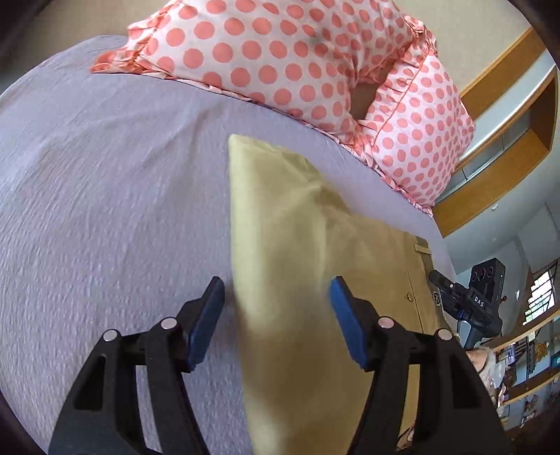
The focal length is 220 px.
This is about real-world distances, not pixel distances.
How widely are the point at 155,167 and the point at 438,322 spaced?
1.208ft

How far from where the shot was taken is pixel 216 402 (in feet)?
0.265

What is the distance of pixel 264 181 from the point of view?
157mm

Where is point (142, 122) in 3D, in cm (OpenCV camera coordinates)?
(-11.9, -9.2, 14.1)

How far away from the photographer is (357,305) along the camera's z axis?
9.2cm

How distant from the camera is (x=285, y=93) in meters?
0.263

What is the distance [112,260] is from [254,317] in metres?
0.083

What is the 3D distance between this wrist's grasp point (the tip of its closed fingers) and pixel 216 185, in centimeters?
8.6

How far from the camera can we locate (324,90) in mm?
282

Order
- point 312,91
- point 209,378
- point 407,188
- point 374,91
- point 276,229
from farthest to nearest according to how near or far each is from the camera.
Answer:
point 407,188, point 374,91, point 312,91, point 276,229, point 209,378

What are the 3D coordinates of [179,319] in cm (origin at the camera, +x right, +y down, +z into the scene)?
(-4.1, 3.7, 7.5)

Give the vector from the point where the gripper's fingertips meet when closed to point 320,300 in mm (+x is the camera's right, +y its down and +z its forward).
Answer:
(26, 11, 2)

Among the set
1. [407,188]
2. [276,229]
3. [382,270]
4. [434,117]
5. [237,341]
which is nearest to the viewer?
[237,341]

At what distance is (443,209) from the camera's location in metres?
1.447

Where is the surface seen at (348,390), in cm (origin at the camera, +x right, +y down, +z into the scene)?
(4.6, 10.8, 10.8)

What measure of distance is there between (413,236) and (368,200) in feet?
0.314

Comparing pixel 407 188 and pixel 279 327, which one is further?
pixel 407 188

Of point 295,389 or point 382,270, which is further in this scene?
point 382,270

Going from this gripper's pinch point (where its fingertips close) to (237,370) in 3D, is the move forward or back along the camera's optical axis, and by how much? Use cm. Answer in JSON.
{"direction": "back", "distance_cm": 3.2}

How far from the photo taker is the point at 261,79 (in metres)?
0.236

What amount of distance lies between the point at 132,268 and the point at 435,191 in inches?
26.02

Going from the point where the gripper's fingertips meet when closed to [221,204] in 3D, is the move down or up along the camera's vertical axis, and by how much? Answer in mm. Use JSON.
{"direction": "up", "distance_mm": 52}

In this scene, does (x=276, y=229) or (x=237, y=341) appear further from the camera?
(x=276, y=229)

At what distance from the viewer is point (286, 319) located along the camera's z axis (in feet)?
0.374

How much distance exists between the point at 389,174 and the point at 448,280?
28.7 cm

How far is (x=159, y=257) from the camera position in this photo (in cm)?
10.6

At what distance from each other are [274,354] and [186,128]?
0.624ft
